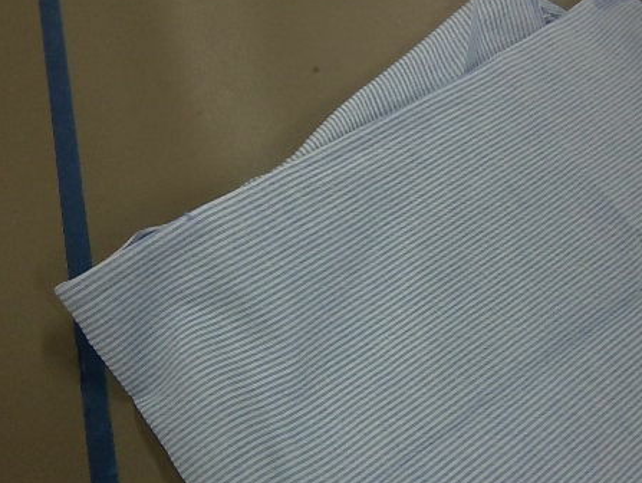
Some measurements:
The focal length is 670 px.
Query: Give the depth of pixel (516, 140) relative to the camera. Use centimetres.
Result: Roughly 32.4 centimetres from the viewpoint.
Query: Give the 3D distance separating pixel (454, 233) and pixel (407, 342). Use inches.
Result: ~2.3 inches
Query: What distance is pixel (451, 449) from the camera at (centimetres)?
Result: It's roughly 25.7 centimetres from the lens.
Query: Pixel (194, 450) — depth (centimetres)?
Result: Maybe 25.8 centimetres.
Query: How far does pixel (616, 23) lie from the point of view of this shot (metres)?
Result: It's 0.356 metres away.
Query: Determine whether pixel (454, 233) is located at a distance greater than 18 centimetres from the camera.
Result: yes
